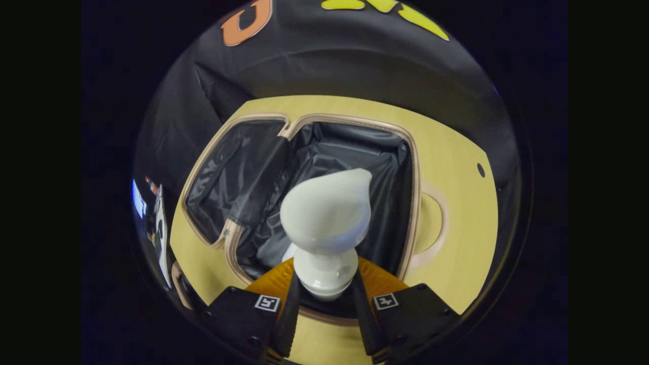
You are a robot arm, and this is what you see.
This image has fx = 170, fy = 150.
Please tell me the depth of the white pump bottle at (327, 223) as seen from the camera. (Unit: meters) 0.069 meters
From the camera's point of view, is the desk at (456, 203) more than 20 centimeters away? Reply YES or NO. YES
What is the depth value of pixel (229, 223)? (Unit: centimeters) 24.3 centimeters
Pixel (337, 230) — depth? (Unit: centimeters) 6.8 centimeters
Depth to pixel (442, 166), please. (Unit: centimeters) 30.0 centimeters
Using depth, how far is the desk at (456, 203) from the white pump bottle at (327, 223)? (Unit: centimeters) 33.3 centimeters
